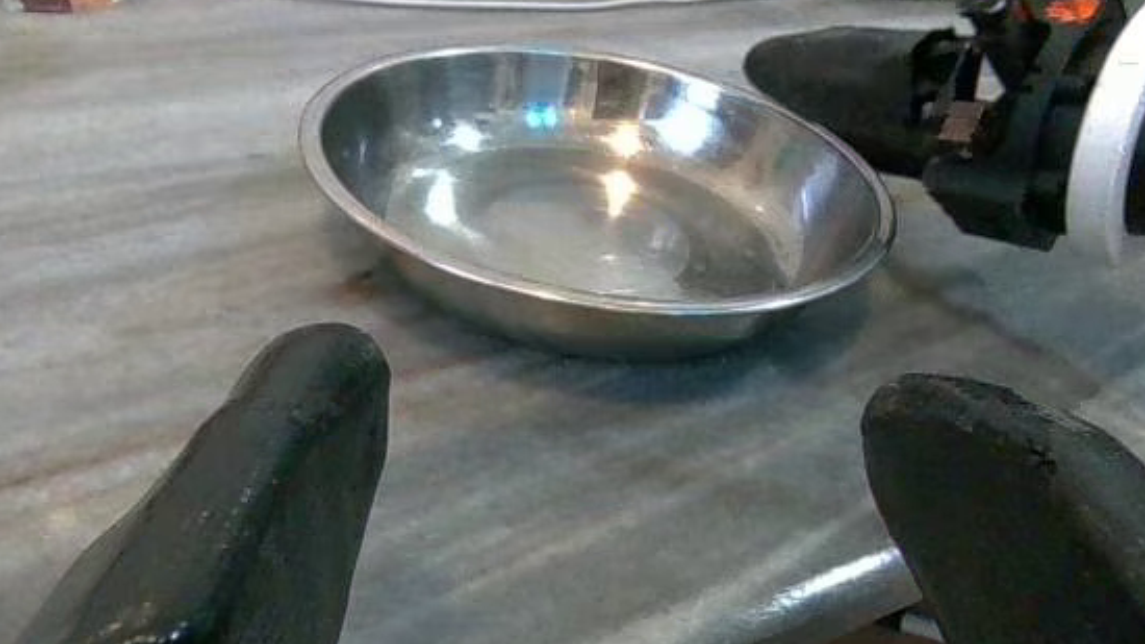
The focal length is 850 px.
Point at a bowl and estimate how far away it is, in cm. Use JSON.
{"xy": [594, 205], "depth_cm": 24.7}
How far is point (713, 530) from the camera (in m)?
0.15
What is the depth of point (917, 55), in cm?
23.8
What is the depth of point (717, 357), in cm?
19.6
